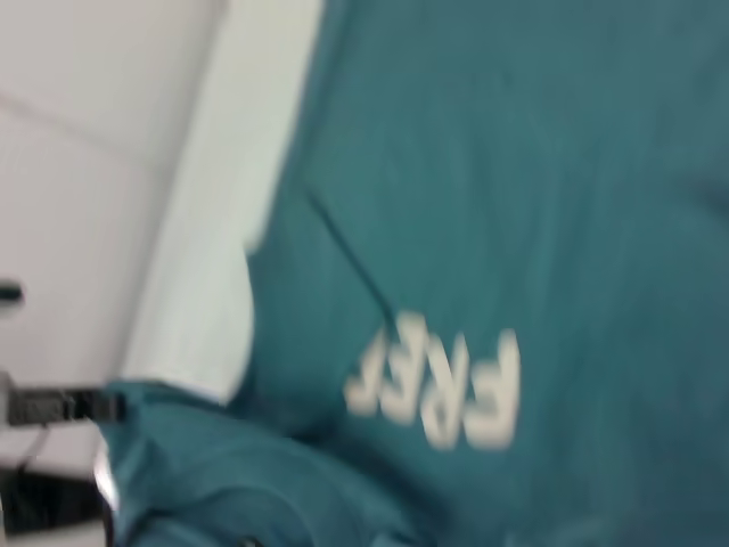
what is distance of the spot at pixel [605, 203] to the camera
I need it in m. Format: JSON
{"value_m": 0.313}
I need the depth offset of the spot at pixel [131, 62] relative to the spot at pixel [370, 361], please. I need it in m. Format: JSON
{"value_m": 0.562}
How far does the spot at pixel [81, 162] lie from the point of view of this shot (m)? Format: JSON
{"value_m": 0.970}
